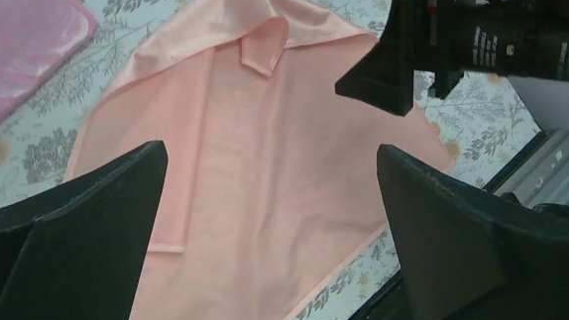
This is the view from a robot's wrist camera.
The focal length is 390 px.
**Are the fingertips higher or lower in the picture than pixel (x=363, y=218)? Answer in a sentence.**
The fingertips are higher in the picture.

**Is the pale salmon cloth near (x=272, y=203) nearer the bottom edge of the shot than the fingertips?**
Yes.

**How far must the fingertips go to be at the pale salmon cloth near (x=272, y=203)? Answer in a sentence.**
Distance from the claw tips to the pale salmon cloth near (x=272, y=203) is estimated at 311 mm.

